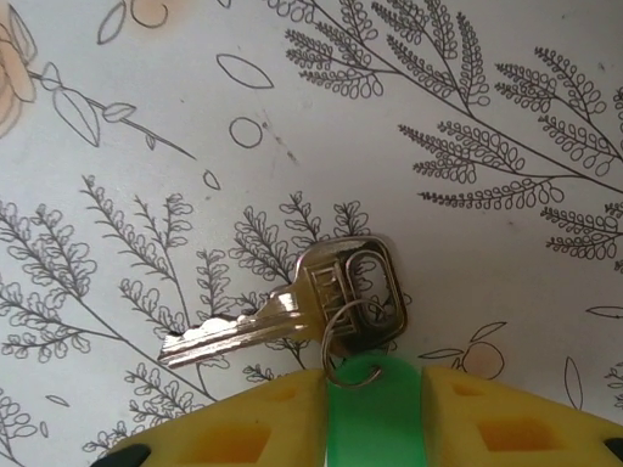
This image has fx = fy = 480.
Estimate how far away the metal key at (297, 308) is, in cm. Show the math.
Physical span ≈ 5.2 cm
Endpoints: (162, 347), (396, 281)
Span in the image = √((396 - 162)² + (347 - 281)²) = 243 px
Depth = focal length · physical span / span in the image = 480 · 5.2 / 243 = 10.3 cm
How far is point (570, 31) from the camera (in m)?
0.090
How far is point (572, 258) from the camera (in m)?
0.099
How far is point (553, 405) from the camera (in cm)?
7.2
